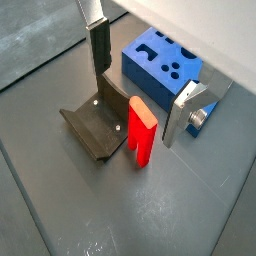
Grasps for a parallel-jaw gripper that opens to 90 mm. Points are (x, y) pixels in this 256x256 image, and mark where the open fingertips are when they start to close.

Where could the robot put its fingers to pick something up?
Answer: [[125, 139], [154, 114]]

